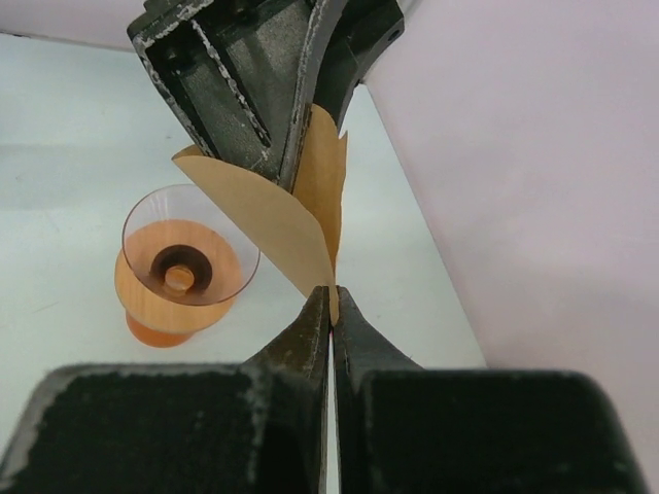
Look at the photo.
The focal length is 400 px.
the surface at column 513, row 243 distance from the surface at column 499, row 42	33.1 cm
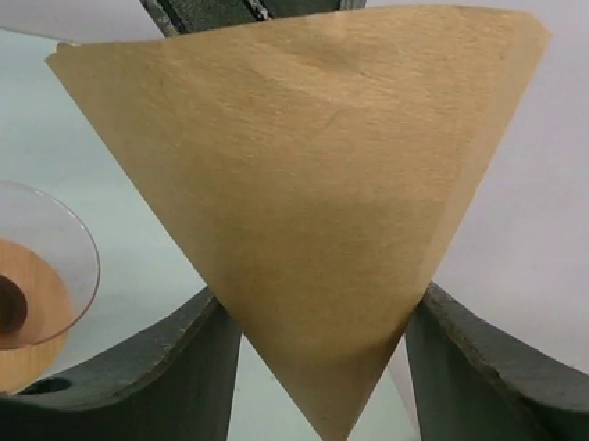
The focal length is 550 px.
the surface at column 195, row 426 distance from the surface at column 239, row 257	3.1 cm
